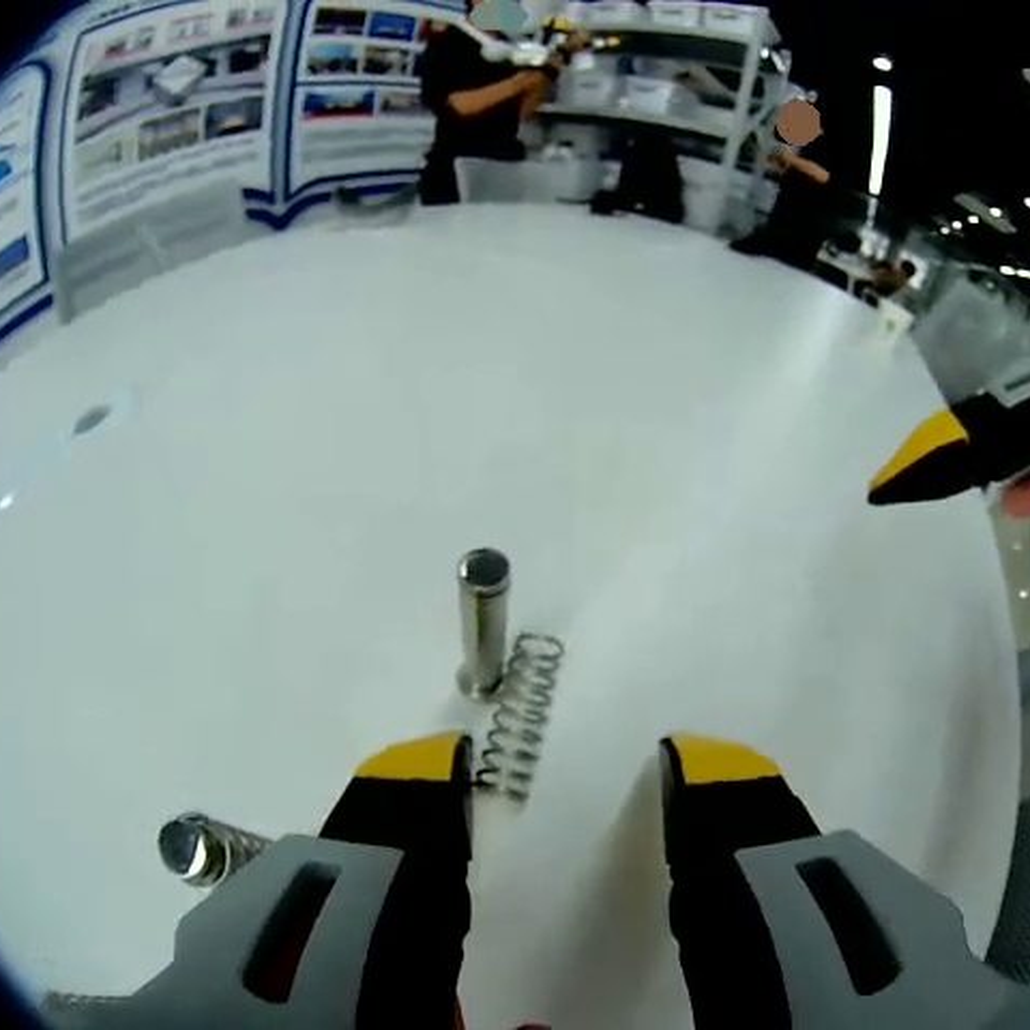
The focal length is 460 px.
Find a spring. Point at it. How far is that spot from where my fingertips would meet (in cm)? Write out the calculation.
Where the fingertips would meet: pixel (571, 738), depth ≈ 11.6 cm
Spring: pixel (511, 752), depth ≈ 12.2 cm
Ahead = object depth - fingertip depth = 12.2 - 11.6 = 0.6 cm
Right of the fingertips ≈ -1.7 cm
Down from the fingertips ≈ 0.8 cm
Distance = √(ahead² + right² + down²) = √(0.6² + (-1.7)² + 0.8²) = 2.0 cm
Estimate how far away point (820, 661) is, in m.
0.156
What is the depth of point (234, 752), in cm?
10.1
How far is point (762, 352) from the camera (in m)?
0.398
